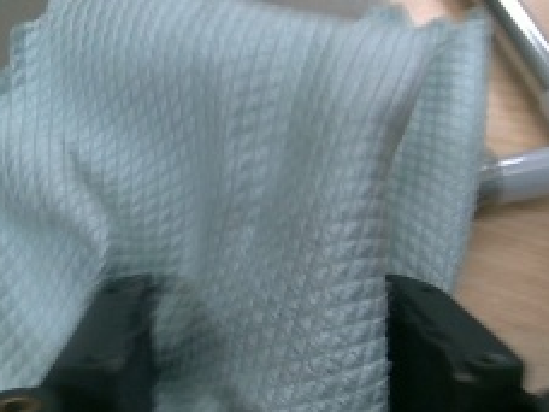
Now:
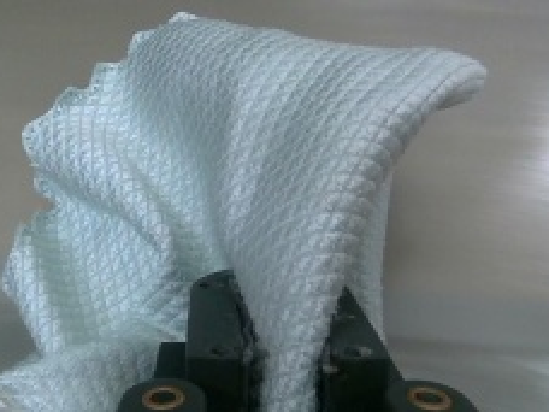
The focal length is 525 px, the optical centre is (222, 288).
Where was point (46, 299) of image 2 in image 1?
moved
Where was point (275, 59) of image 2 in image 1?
moved
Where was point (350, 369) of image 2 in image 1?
on the gripper
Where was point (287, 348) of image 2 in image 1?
moved
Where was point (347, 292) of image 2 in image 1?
on the gripper
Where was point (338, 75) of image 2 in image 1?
moved
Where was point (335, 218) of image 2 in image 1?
moved
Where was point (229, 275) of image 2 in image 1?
moved
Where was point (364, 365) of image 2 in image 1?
on the gripper
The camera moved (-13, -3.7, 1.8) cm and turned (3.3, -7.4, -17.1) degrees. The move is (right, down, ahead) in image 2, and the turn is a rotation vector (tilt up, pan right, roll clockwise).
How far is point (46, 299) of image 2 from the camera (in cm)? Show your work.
In image 1: it moved, so can't triangulate
Depth ≈ 13.1 cm
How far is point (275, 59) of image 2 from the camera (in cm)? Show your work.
In image 1: it moved, so can't triangulate
Depth ≈ 9.9 cm
